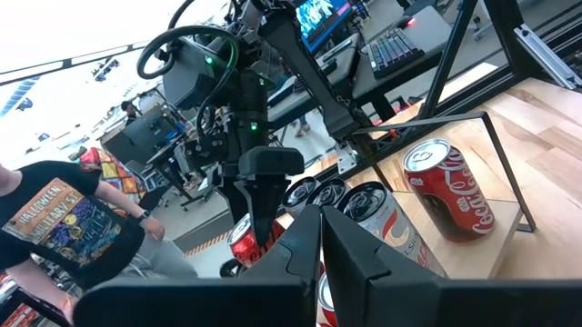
Find the depth of point (185, 286). Use inches. -> approx. 1.4 in
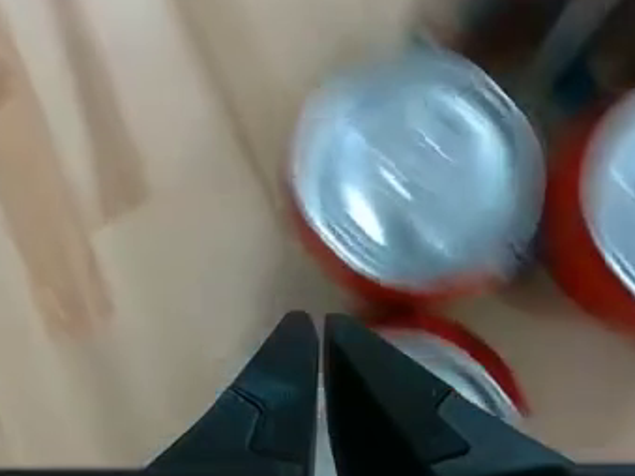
Find the depth of point (622, 182). Use inches. -> approx. 5.6 in
